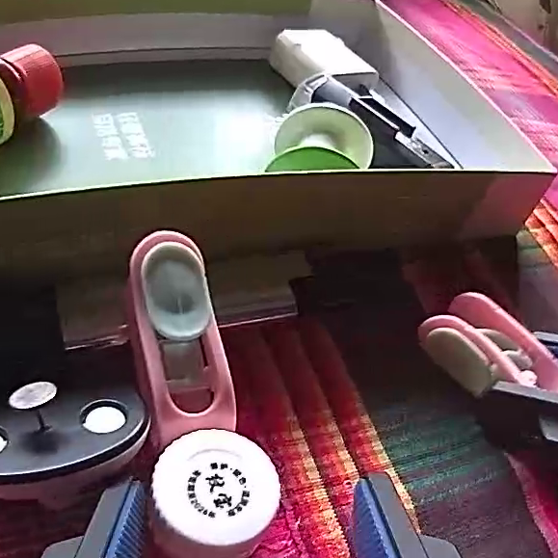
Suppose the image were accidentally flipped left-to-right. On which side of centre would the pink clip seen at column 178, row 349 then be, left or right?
right
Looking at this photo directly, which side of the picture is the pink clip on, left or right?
left
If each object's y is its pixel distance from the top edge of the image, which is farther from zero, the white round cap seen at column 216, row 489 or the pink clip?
the white round cap
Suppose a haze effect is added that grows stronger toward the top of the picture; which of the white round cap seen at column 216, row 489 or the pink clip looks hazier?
the pink clip
